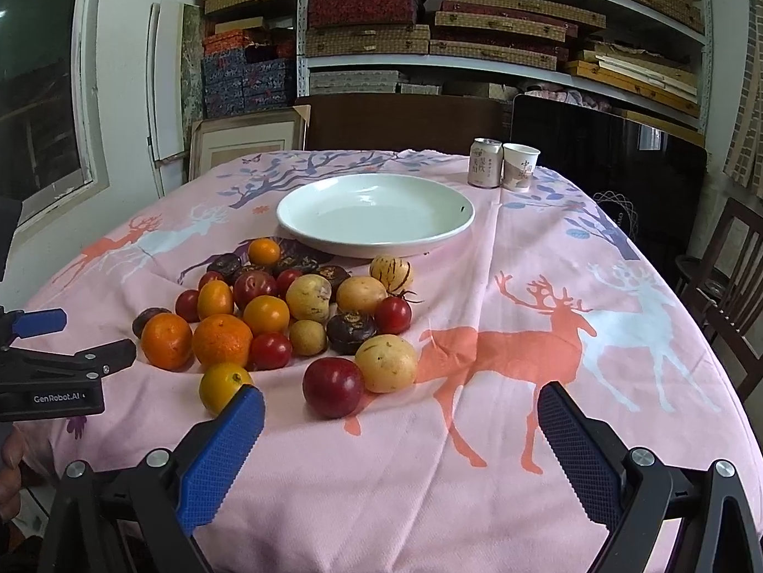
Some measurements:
depth at the empty white plate ... 0.47 metres
width of the dark red plum in scene ... 0.04 metres
Euclidean the drink can at (485, 163)–the paper cup at (521, 167) ... 0.07 metres
camera-to-dark red plum distance ... 0.19 metres
